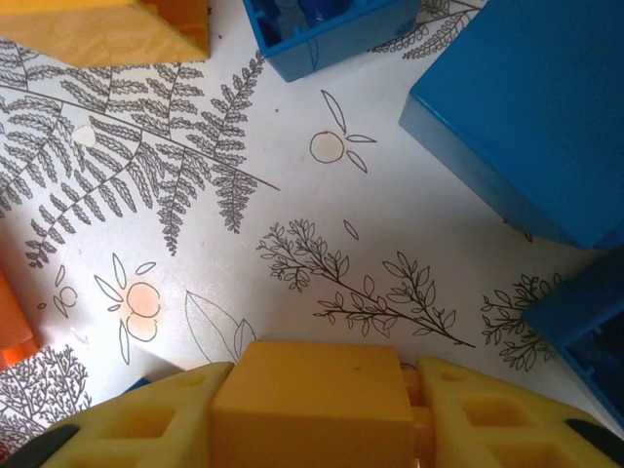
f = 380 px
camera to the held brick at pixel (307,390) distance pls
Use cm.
about 7.7 cm
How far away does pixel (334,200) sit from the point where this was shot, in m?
about 0.096 m
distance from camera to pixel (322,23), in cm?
about 6.9 cm
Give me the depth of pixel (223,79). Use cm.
about 9.7 cm
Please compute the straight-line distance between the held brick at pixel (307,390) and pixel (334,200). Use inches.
about 1.8 in
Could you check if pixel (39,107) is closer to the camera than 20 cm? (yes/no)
yes
